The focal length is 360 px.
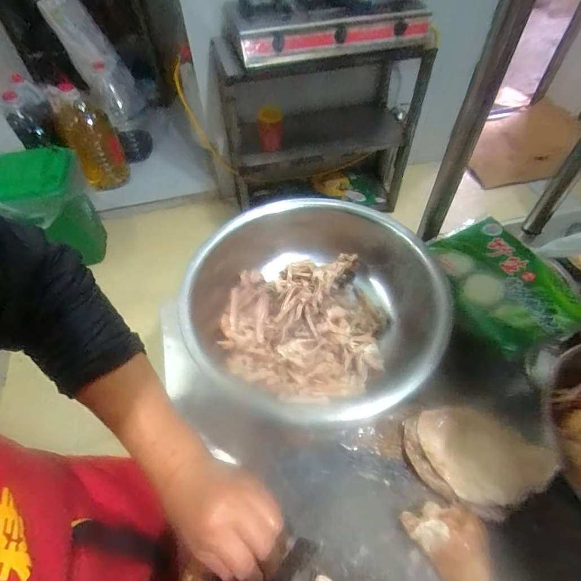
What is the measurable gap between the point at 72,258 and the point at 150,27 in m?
2.188

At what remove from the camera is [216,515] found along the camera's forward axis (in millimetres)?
322

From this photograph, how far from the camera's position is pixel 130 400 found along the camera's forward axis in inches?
14.71

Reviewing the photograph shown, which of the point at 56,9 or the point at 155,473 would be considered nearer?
the point at 155,473

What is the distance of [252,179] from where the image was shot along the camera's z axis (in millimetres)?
1664

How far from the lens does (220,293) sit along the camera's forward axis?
67.7cm

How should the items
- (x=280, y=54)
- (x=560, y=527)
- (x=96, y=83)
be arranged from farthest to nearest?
(x=96, y=83) > (x=280, y=54) > (x=560, y=527)

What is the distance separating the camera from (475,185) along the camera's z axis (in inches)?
63.25

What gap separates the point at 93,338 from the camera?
1.195 ft

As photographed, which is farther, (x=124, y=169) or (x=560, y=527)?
(x=124, y=169)

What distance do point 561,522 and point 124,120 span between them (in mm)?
2455

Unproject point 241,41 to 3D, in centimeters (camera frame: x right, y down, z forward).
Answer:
(-15.4, -78.8, 114.9)

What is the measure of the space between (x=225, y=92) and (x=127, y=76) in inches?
42.51

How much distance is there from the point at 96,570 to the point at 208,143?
1.837 m

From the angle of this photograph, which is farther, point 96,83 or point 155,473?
point 96,83

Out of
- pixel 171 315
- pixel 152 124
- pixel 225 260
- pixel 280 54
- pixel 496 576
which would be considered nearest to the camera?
pixel 496 576

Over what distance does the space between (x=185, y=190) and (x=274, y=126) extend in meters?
0.890

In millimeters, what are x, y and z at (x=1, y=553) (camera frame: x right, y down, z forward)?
(-183, 166, 229)

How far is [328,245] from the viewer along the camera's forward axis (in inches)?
26.48

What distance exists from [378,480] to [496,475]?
0.411ft

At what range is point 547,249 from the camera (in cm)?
53.1

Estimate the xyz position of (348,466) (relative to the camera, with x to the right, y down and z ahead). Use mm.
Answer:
(67, 201, 415)

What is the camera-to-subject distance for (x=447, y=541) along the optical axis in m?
0.351
